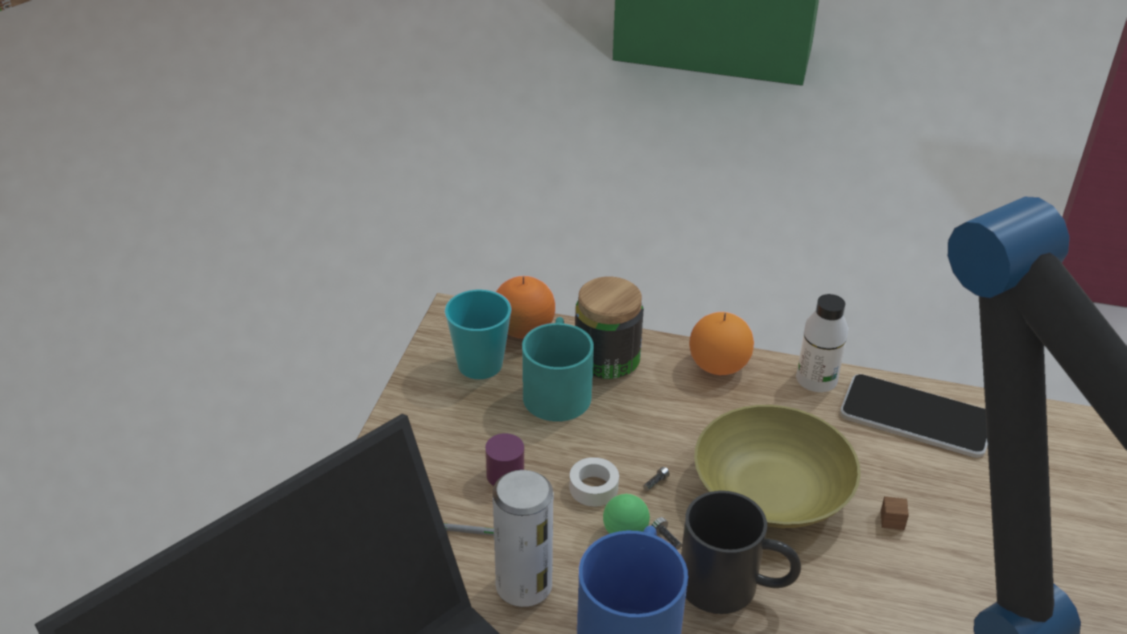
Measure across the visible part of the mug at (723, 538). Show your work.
Real span ≈ 10.4 cm
Opposite edges: (702, 495), (752, 597)
Span in the image = sqrt((752 - 702)^2 + (597 - 495)^2) = 114 px
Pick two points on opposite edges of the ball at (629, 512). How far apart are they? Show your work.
Real span ≈ 4.3 cm
Opposite edges: (603, 515), (648, 511)
Span in the image = sqrt((648 - 603)^2 + (515 - 511)^2) = 45 px
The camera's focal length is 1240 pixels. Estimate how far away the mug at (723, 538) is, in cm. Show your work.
Distance = focal length * real span / span in the image = 1240 * 10.4 / 114 = 113.1 cm
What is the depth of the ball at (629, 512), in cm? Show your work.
Distance = focal length * real span / span in the image = 1240 * 4.3 / 45 = 118.5 cm
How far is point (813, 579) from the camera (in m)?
1.174
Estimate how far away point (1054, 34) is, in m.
3.892
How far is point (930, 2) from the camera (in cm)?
406.7
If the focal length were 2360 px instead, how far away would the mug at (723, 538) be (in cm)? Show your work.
Distance = focal length * real span / span in the image = 2360 * 10.4 / 114 = 215.3 cm
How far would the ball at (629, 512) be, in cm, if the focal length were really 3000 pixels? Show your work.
Distance = focal length * real span / span in the image = 3000 * 4.3 / 45 = 286.7 cm
